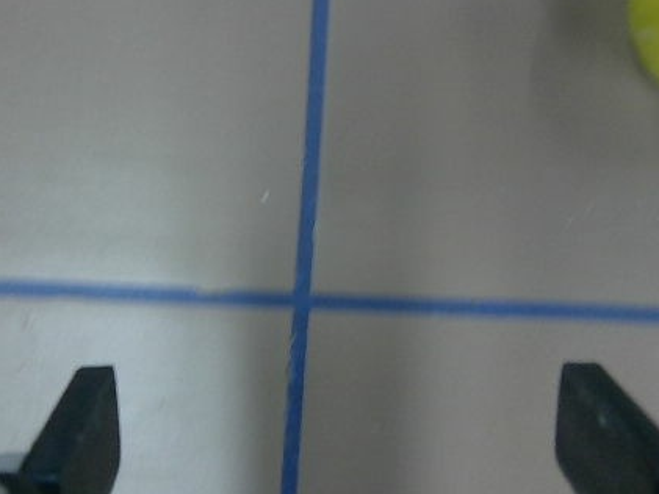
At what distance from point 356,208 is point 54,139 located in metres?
0.179

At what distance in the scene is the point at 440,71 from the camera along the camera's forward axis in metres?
0.424

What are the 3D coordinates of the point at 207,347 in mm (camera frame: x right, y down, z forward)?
(-72, 60, 433)

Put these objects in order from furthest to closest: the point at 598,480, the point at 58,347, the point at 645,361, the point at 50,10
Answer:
the point at 645,361, the point at 58,347, the point at 50,10, the point at 598,480

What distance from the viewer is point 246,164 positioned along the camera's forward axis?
0.421 m

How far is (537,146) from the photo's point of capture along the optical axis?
1.426ft

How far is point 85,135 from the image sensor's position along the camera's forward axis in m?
0.410

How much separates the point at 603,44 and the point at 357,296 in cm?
20.5

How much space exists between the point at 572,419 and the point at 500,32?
0.327 m

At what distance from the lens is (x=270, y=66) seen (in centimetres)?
41.5

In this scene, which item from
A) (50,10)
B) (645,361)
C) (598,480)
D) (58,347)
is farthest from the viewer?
(645,361)

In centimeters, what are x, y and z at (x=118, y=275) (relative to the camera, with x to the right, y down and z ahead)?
(-12.3, 1.7, 42.3)

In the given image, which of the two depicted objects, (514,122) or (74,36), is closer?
(74,36)

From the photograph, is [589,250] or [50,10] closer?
[50,10]

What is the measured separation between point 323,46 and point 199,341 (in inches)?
7.37

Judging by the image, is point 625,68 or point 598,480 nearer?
point 598,480

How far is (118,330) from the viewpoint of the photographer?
0.427 metres

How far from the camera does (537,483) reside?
0.462 metres

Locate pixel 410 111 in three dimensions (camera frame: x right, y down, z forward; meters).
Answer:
(0.047, -0.079, 0.425)

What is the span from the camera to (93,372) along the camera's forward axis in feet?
0.455

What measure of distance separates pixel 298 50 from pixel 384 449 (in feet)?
0.795

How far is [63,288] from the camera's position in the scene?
1.380 ft

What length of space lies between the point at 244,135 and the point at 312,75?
0.052 metres
